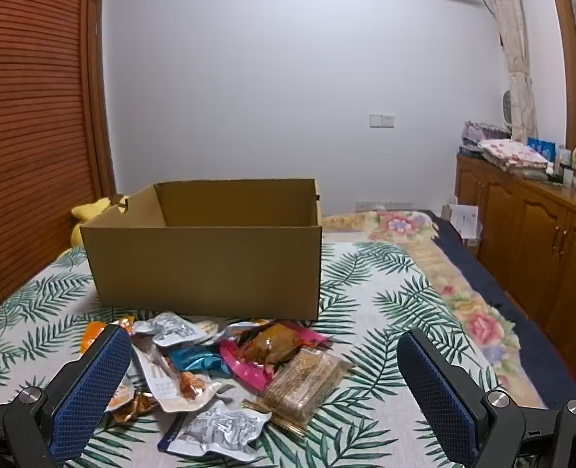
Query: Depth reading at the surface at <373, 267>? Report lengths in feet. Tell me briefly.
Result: Looks like 1.7ft.
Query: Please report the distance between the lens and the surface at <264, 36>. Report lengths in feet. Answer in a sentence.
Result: It's roughly 6.0ft from the lens.
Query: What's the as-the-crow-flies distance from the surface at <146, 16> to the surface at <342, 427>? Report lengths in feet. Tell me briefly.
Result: Straight line: 8.2ft.
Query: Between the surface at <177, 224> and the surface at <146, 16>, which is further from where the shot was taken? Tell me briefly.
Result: The surface at <146, 16>, I'd say.
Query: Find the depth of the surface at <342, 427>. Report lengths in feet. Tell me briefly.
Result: Somewhere near 0.8ft.
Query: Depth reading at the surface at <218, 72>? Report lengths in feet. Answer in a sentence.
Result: It's about 6.3ft away.
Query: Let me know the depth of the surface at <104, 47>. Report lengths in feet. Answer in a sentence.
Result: It's 5.9ft away.
